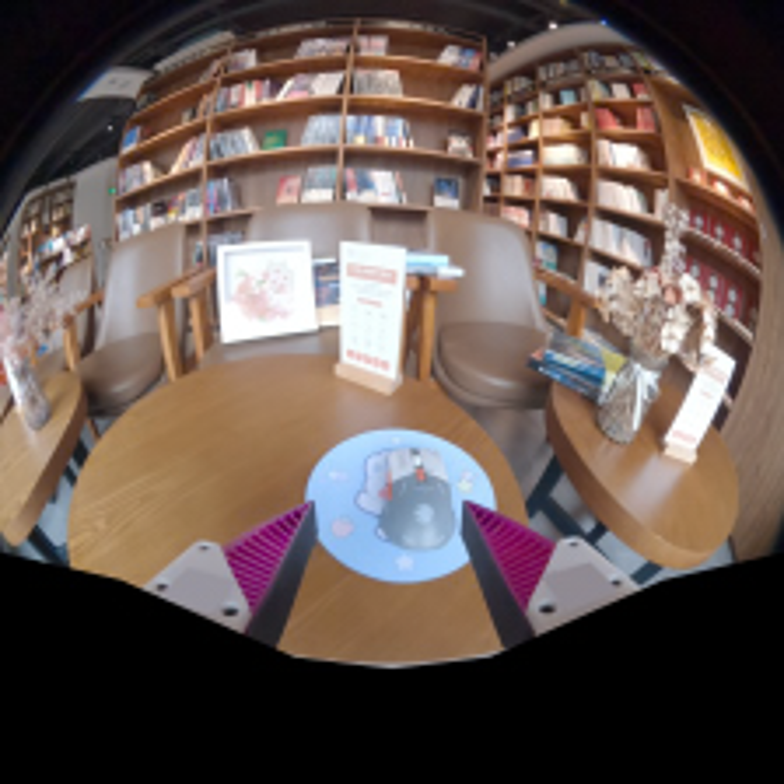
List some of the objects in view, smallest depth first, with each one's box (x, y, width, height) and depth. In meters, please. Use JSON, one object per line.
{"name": "glass flower vase", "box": [598, 343, 70, 101], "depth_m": 0.372}
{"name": "white menu sign", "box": [340, 242, 66, 140], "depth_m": 0.397}
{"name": "stack of books", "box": [528, 329, 98, 73], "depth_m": 0.528}
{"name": "white framed picture", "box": [217, 242, 101, 101], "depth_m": 0.794}
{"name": "brown leather chair", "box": [196, 203, 175, 165], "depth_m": 0.907}
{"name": "brown leather chair", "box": [427, 210, 123, 200], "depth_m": 0.941}
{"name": "stack of books", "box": [343, 168, 63, 35], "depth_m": 1.476}

